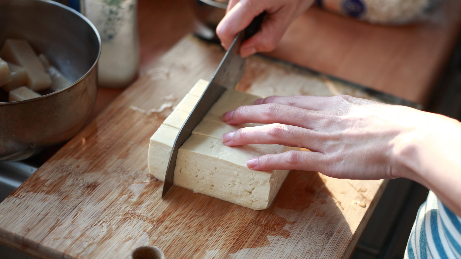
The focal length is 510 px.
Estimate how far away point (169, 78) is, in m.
0.570
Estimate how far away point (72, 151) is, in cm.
47.8
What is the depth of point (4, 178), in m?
0.464
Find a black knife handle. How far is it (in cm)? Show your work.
Position in the image: (254, 26)
Edges: (243, 40), (265, 11)
Span in pixels = sqrt((265 - 243)^2 + (40 - 11)^2) = 36 px
Real span: about 3.8 cm
Depth = focal length * real span / span in pixels = 510 * 3.8 / 36 = 53.8 cm
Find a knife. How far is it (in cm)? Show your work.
Position in the image: (213, 93)
Edges: (161, 198), (264, 11)
Span in pixels = sqrt((264 - 161)^2 + (198 - 11)^2) = 213 px
Real span: about 20.5 cm
Depth = focal length * real span / span in pixels = 510 * 20.5 / 213 = 49.1 cm
